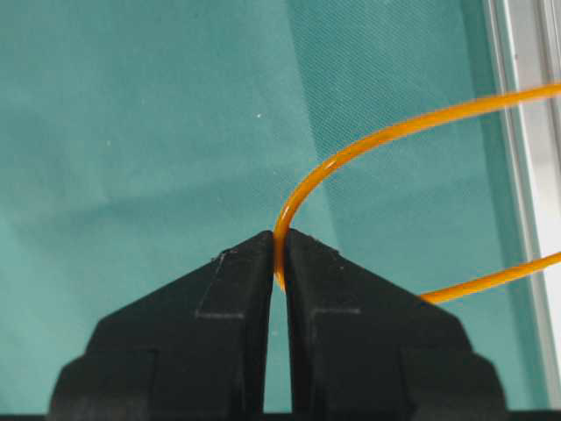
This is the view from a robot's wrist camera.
Query: Estimate the depth separation of the surface at <313, 119> relative to the surface at <340, 310>. I need it in centimetres.
Result: 18.9 centimetres
Query: is the surface at <316, 113> closer than 20 centimetres to the camera
True or false?
Result: false
Query: What is the Euclidean distance between the surface at <340, 310> and the surface at <316, 113> in centimetres?
Result: 19.9 centimetres
Query: Now find how far the surface at <313, 119> is from the surface at <174, 181>. I need it in centimetres.
Result: 7.7 centimetres
Query: Work out how far the surface at <398, 85> is from the surface at <142, 101>. I need it in centimetres.
Result: 12.4 centimetres
